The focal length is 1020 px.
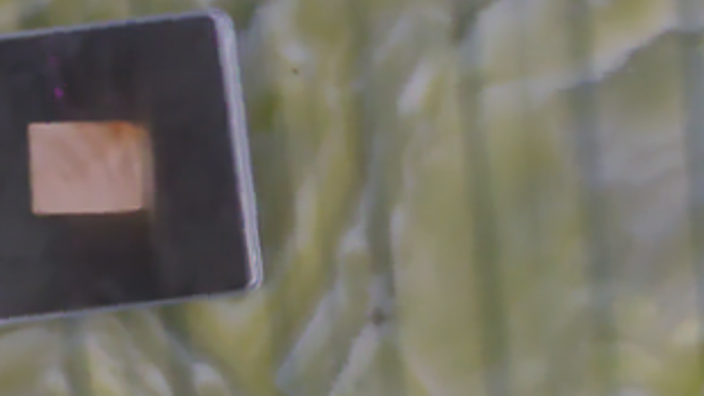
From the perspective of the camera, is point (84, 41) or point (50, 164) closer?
point (50, 164)

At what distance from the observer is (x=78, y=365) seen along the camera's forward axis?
1.262 ft

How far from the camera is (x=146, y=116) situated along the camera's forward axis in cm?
36.7

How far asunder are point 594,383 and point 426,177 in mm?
101

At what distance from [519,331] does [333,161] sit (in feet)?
0.312

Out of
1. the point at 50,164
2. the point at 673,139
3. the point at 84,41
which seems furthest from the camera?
the point at 673,139

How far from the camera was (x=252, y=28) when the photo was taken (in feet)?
1.255

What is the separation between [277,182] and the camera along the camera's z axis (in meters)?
0.385

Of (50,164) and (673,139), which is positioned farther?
(673,139)

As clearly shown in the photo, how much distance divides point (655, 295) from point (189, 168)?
0.591ft

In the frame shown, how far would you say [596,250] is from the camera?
38.9 cm

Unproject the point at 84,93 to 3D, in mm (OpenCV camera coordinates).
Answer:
(-96, -38, 366)

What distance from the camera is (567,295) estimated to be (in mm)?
389

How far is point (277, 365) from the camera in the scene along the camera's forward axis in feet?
1.271

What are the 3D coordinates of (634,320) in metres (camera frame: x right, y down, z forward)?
(0.106, 0.046, 0.390)

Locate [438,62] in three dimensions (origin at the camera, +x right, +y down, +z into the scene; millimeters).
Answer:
(32, -50, 385)

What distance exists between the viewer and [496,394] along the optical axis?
390 mm

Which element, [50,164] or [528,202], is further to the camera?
[528,202]

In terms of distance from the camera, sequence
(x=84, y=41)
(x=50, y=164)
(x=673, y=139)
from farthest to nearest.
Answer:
(x=673, y=139)
(x=84, y=41)
(x=50, y=164)

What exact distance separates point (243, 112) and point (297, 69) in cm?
2.7

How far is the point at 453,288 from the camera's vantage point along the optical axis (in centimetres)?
38.8

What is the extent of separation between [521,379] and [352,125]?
0.116 meters
